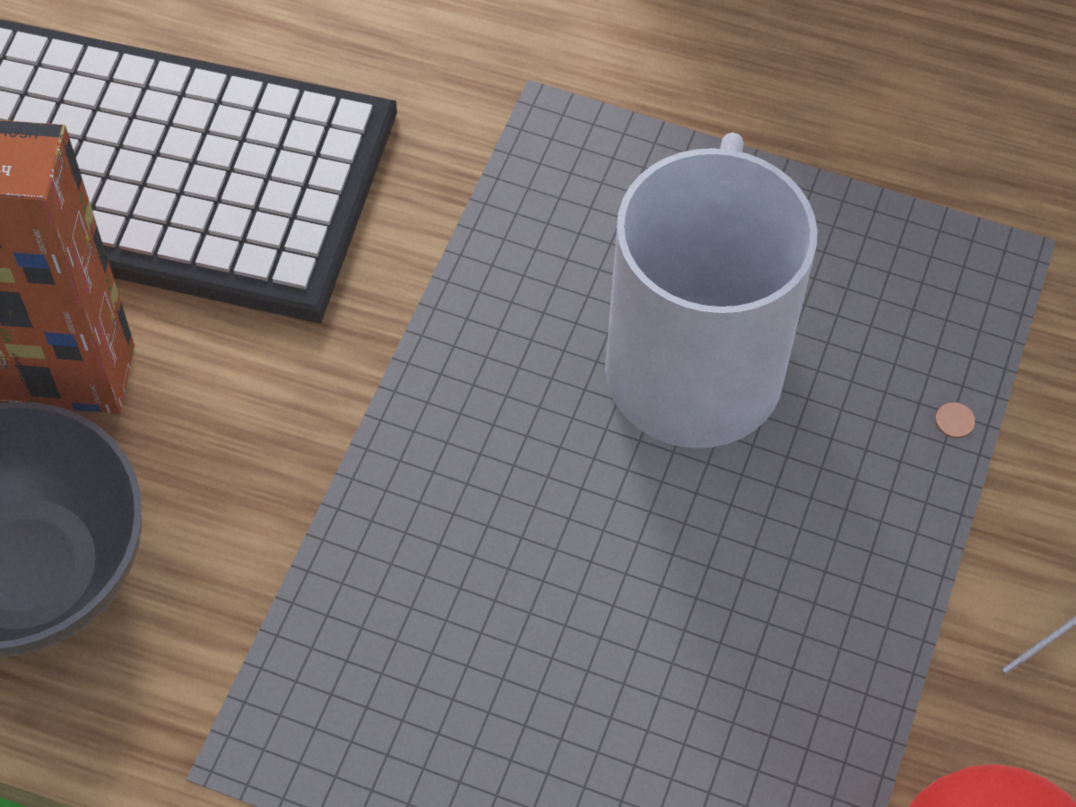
Is the coin @ column 955, row 420 at less than 0.4 m from the camera? Return JSON. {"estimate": false}
Does the camera see point column 939, row 796 at a greater distance than point column 101, row 222? Return JSON. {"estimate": false}
Give me the depth of the mug @ column 707, row 257. In m, please. Return JSON. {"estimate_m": 0.902}
Calculate the distance from the coin @ column 955, row 420 to the mug @ column 707, row 257. In m, please. Return JSON. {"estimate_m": 0.136}
Would you say point column 460, row 603 sits under 2 m away from the camera? Return JSON. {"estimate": true}
I need to know if point column 1045, row 801 is closer than 1.7 m to the camera. Return JSON. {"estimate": true}
I'd like to know the distance between point column 1045, row 801 and point column 112, row 186. In m, please. Return JSON. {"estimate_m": 0.514}
camera to point column 342, row 251 distance pls
In m, please. Return JSON. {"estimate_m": 0.933}
